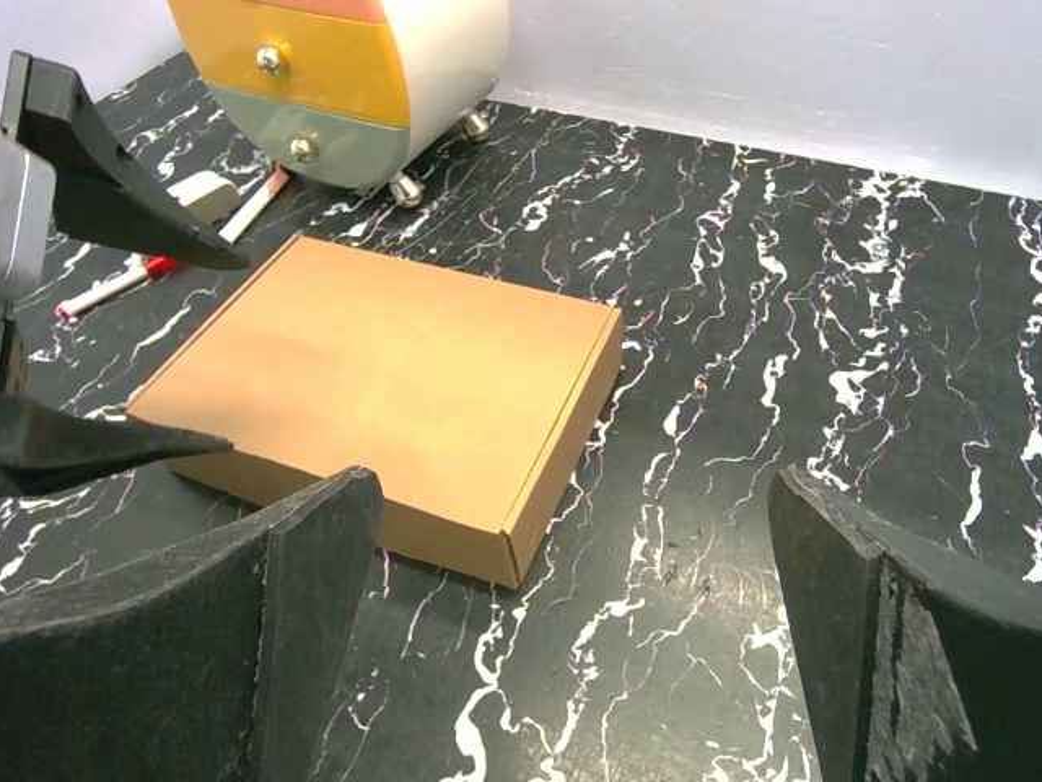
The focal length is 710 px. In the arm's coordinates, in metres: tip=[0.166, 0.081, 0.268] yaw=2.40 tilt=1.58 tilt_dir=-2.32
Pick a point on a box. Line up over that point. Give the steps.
Box: pixel (425, 373)
Going straight down, the gripper lands at: (610, 778)
Offset right in the picture ≈ -0.107 m
Offset up in the picture ≈ 0.214 m
Picture right, in the arm's axes = (cos(yaw), sin(yaw)) = (cos(2.40), sin(2.40)) = (-0.737, 0.675)
Picture up, in the arm's axes = (-sin(yaw), cos(yaw)) = (-0.675, -0.737)
Move = offset right × picture right + offset up × picture up = -0.107 × (-0.737, 0.675) + 0.214 × (-0.675, -0.737) = (-0.066, -0.230) m
Goal = tip + move = (0.166, 0.081) + (-0.066, -0.230) = (0.100, -0.149) m
Length of the move = √((-0.066)² + (-0.230)²) = 0.239 m
Lined up before moving (within 0.02 m)? 0.239 ≥ 0.02, so no
